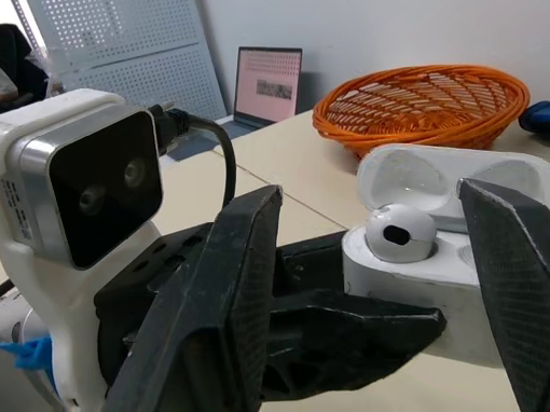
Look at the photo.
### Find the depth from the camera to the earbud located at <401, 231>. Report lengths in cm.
The camera is separated from the earbud located at <401, 231> by 11.0 cm.

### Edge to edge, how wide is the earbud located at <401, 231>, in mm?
The earbud located at <401, 231> measures 18 mm across.

